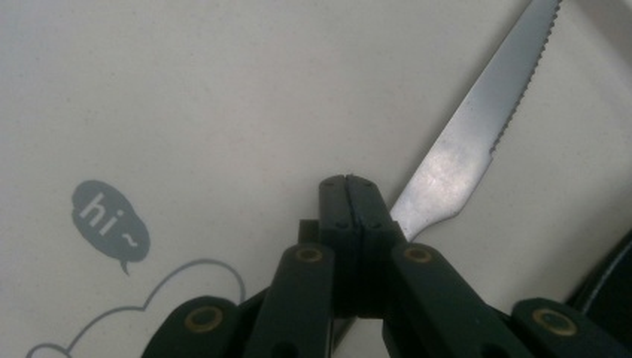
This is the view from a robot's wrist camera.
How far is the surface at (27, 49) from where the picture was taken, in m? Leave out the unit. 0.110
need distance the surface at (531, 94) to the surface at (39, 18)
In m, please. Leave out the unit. 0.175
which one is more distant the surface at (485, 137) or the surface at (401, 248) surface at (485, 137)
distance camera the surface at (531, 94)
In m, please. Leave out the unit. 0.118
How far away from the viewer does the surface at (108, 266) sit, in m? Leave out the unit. 0.109
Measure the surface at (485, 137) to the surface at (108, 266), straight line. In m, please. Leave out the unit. 0.139
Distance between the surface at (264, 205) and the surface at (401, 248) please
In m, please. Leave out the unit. 0.055
